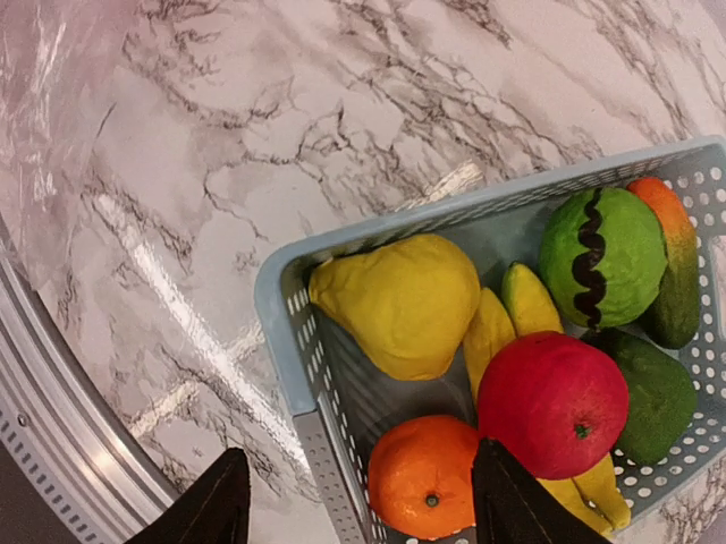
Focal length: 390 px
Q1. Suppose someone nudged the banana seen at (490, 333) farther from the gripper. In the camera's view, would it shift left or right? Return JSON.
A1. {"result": "right"}

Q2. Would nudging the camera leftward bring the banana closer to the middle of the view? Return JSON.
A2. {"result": "no"}

